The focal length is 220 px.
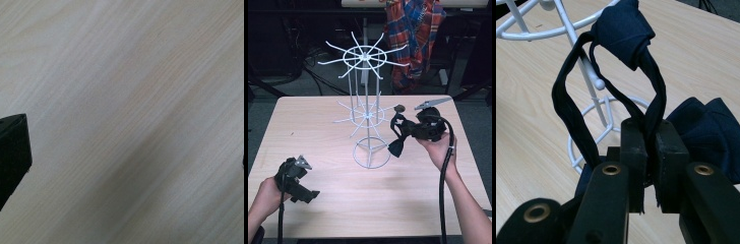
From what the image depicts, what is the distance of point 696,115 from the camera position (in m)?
0.115

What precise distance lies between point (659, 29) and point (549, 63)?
8.30 inches

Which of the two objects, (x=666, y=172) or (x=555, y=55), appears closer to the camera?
(x=666, y=172)

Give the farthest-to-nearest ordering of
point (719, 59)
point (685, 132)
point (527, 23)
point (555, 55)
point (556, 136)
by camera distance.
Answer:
1. point (527, 23)
2. point (555, 55)
3. point (719, 59)
4. point (556, 136)
5. point (685, 132)

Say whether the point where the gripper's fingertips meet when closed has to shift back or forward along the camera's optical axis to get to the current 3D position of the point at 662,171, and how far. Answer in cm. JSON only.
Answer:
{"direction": "back", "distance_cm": 3.4}

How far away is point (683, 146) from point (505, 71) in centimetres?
41.9

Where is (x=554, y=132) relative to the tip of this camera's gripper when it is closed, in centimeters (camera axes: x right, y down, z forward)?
(-10.5, 0.7, 21.4)

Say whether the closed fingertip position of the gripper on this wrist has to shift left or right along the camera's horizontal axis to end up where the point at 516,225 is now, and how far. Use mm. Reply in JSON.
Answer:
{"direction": "left", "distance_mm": 37}

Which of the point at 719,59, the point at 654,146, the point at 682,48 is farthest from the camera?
the point at 682,48

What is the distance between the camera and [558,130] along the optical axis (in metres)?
0.327

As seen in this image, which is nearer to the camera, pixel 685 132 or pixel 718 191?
pixel 718 191

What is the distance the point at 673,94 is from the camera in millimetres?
328

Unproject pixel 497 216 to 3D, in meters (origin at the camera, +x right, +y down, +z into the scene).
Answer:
(-0.150, 0.117, 0.277)

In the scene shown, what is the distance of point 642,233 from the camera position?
242 mm

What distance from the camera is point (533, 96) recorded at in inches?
14.60

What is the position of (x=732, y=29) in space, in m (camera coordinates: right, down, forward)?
(0.200, -0.163, 0.379)

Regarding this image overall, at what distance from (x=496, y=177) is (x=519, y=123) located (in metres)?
0.085

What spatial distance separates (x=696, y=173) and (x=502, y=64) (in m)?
0.451

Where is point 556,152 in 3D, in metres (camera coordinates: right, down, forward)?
(-0.085, 0.043, 0.309)

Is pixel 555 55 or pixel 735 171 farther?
pixel 555 55

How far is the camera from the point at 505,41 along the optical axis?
0.463 meters

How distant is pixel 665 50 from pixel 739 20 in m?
1.253

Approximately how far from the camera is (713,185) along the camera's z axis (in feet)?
0.208

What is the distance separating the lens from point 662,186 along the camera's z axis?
0.259ft

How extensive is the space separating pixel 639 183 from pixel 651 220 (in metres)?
0.191

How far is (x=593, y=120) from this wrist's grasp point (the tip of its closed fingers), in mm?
220

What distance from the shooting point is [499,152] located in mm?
325
